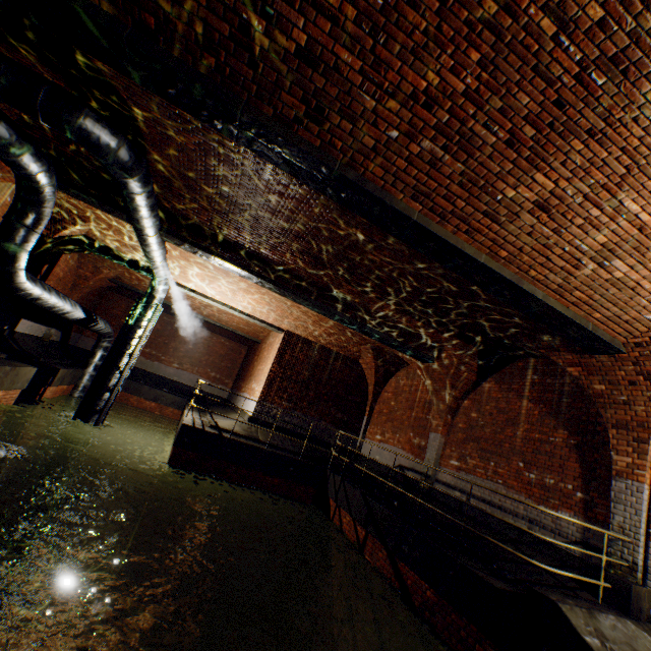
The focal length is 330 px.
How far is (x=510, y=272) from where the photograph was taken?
196 inches

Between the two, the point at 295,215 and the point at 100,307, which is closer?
the point at 295,215

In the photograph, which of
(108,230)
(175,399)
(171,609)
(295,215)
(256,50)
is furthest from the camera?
(175,399)

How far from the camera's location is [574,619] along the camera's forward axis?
4.11 meters

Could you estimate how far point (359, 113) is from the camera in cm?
354

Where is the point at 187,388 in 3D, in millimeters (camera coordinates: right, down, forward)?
(-8919, 4048, 21062)

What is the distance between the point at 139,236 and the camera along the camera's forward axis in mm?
8016

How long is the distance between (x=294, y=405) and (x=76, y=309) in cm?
822

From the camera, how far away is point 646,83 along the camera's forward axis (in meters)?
2.66

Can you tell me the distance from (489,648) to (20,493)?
612 inches

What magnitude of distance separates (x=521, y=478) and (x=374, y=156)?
25.7 feet

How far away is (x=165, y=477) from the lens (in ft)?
31.1

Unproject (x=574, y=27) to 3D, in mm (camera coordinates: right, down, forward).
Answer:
(1907, -2282, 2496)

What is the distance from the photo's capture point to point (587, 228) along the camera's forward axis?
4.06 m

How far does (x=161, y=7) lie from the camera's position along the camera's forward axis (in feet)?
10.3

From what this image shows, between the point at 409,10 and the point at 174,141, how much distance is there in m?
4.07

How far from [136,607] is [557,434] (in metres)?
11.3

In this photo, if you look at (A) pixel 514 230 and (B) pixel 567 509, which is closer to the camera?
(A) pixel 514 230

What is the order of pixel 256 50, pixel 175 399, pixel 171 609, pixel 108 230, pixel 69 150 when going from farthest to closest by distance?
pixel 175 399, pixel 108 230, pixel 171 609, pixel 69 150, pixel 256 50

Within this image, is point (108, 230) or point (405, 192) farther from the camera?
point (108, 230)

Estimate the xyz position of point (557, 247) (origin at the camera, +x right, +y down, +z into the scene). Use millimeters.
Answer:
(3152, -1055, 4414)

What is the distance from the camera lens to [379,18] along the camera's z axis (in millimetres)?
2814

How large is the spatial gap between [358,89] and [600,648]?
693cm
